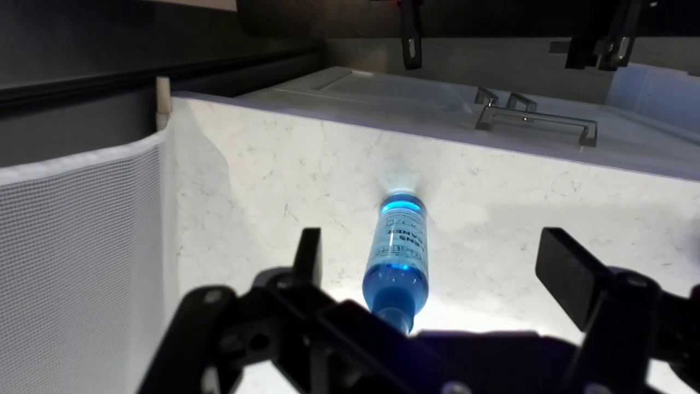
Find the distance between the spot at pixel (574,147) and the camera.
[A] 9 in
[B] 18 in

[B] 18 in

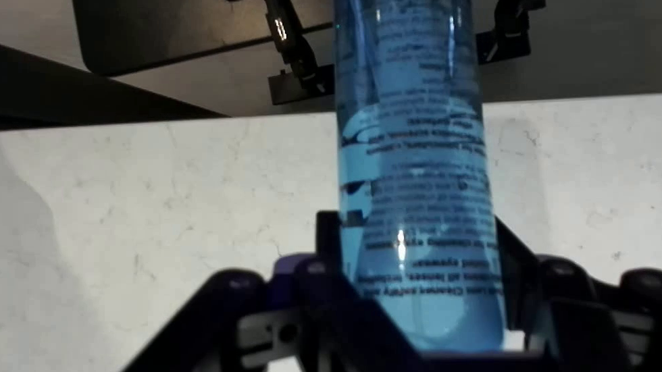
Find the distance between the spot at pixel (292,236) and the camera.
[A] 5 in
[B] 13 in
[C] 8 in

[B] 13 in

